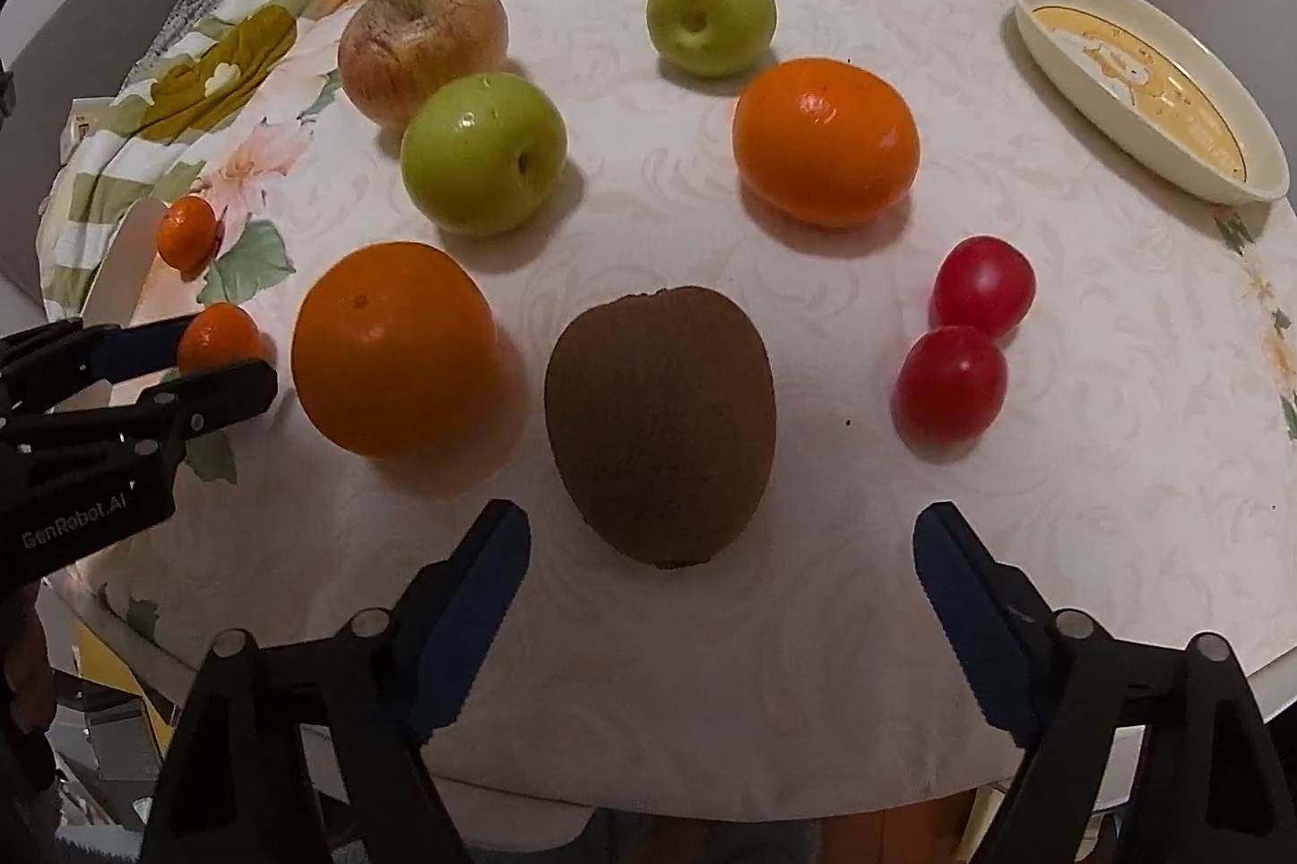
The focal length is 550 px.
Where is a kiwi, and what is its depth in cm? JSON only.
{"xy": [660, 404], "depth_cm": 10.6}
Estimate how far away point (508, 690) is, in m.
0.115
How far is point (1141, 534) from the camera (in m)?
0.130
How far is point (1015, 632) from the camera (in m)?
0.066
